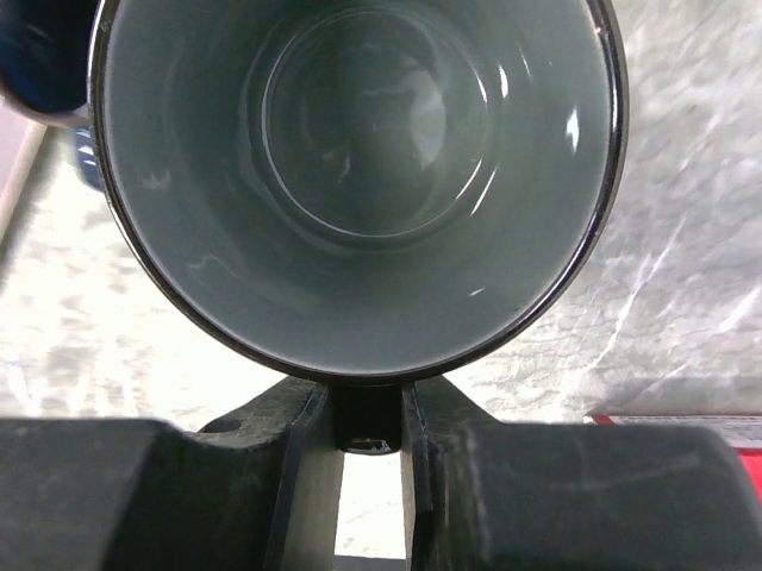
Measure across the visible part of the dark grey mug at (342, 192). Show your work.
Real span ≈ 9.2 cm
Edge pixels: (107, 192), (614, 192)
Span in pixels = 614 − 107 = 507 px
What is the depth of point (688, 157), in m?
0.20
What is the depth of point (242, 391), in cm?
27.1
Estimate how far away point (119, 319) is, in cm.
27.5
